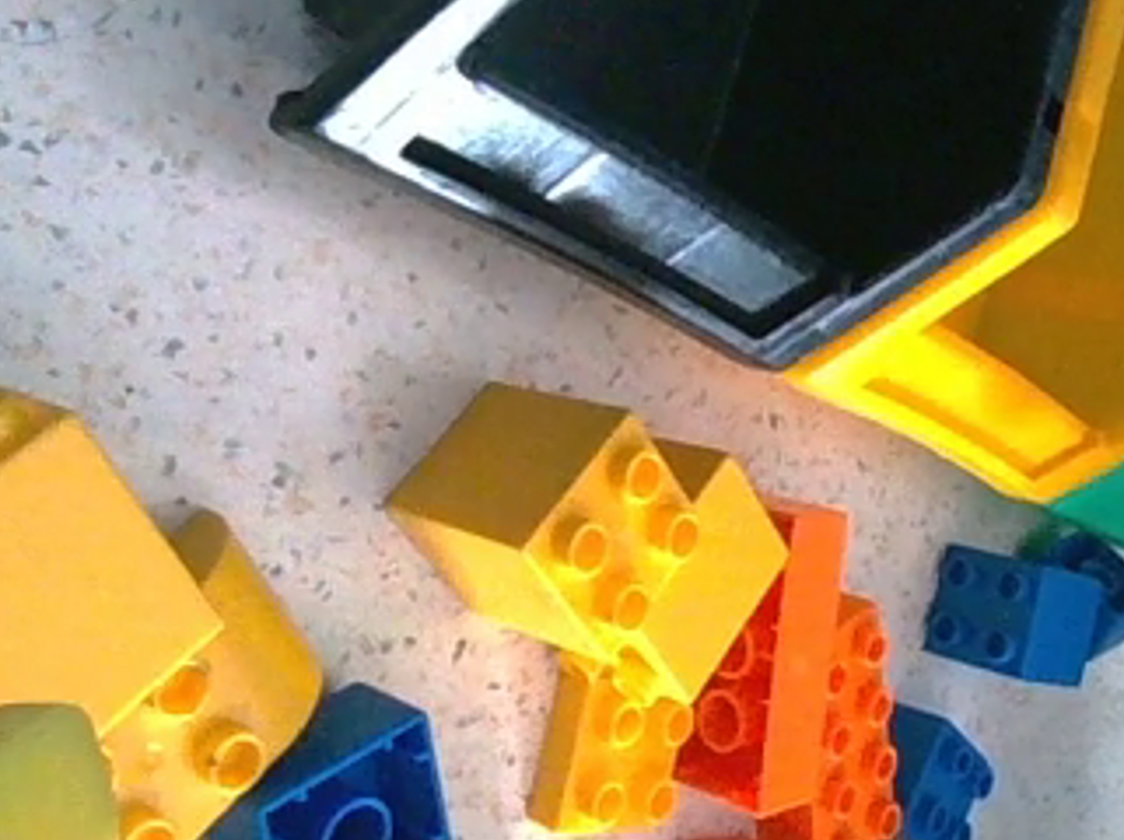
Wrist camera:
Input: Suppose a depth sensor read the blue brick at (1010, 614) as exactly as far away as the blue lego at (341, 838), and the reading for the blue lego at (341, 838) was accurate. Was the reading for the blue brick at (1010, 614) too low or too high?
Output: too low
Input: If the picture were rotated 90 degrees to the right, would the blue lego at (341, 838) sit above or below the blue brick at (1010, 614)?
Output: above
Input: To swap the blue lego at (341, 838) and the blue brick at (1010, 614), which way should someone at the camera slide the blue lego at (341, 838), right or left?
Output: right
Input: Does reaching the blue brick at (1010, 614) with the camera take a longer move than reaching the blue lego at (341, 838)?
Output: yes
